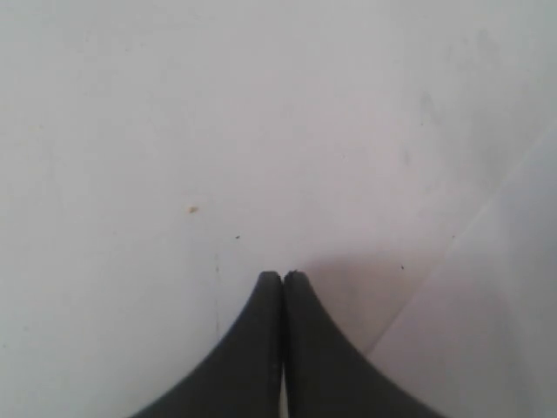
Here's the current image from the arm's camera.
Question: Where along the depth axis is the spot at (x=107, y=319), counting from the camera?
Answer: ~4.6 in.

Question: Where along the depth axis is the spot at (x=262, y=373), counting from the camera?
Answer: ~2.8 in.

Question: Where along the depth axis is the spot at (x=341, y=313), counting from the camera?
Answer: ~5.3 in.

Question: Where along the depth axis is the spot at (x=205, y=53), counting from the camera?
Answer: ~5.9 in.

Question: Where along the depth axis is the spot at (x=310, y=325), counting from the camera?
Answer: ~3.4 in.

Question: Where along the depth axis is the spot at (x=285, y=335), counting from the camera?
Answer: ~3.7 in.

